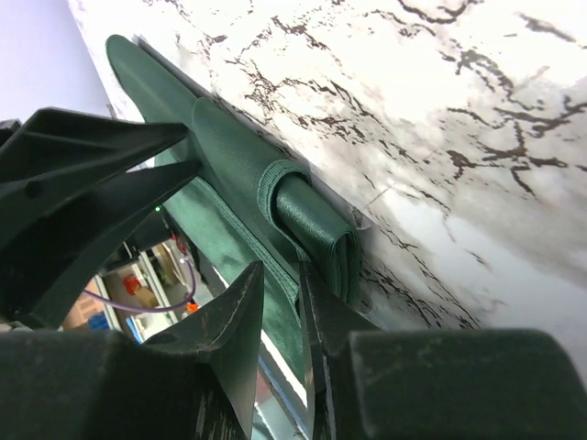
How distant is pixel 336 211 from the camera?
11.6cm

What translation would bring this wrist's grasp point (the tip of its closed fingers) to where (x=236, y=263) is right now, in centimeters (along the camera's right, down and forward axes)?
(-3.6, 0.9, 10.2)

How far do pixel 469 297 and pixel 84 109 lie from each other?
761 millimetres

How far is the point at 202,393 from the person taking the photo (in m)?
0.06

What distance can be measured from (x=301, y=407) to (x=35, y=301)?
0.26 meters

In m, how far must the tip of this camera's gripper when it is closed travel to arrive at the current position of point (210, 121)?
0.07

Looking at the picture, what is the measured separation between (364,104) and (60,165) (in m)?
0.17

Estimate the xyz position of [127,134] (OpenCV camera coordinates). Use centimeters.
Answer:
(-9.3, -4.9, 19.9)

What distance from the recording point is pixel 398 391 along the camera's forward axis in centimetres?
3.1

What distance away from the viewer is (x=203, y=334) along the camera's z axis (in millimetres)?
77

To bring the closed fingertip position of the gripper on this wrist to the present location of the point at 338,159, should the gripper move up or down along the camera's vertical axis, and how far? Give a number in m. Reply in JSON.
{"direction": "up", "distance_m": 0.037}

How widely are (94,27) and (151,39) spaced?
24.1 cm

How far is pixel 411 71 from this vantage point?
6.9 cm

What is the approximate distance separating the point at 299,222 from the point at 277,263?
0.06m

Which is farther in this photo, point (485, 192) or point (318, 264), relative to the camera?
point (318, 264)

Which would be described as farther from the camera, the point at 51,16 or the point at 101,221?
the point at 51,16

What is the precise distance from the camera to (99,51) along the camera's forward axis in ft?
1.50

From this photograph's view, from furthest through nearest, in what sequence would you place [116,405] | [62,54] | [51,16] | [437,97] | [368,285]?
[62,54] > [51,16] > [368,285] > [437,97] > [116,405]

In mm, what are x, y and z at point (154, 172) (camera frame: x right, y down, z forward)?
(-91, -31, 230)

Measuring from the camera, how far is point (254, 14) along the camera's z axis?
0.11 meters

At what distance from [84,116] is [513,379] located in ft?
0.77

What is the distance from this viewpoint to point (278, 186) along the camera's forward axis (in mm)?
125

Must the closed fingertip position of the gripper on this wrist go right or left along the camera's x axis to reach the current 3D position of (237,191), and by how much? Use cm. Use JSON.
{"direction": "left", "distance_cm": 1.9}

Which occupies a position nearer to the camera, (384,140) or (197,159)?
(384,140)

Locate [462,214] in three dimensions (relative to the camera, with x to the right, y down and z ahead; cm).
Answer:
(3.4, -0.2, 7.4)

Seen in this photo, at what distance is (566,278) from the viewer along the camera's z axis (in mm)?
61

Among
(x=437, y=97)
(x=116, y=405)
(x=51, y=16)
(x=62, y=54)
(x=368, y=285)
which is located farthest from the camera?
(x=62, y=54)
